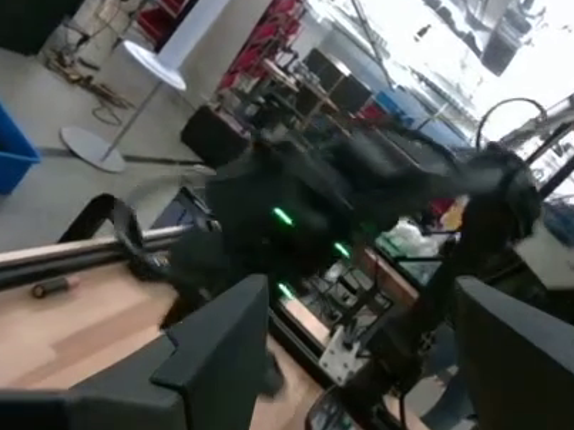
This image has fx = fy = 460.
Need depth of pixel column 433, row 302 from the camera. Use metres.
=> 0.61 meters
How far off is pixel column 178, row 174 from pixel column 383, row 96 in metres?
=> 2.31 meters
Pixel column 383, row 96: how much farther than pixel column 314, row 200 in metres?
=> 4.24 meters
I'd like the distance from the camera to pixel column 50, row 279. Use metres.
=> 0.50 meters
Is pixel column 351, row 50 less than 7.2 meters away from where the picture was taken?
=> yes
